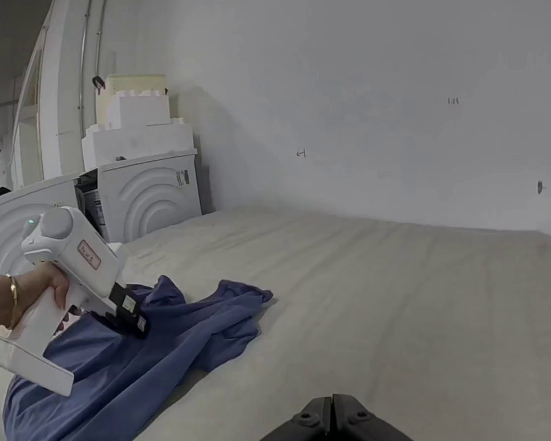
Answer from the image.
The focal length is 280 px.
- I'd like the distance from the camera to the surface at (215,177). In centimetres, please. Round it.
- Estimated at 163 cm.
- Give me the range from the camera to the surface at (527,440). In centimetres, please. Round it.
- It's 13 cm away.
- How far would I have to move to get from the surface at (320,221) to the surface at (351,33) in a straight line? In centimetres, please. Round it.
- It comes to 80 cm.
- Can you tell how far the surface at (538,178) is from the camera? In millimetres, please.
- Somewhere near 687 mm.
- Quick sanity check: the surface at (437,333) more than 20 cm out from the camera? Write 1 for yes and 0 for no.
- 1
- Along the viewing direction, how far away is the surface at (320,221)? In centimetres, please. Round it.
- About 102 cm.
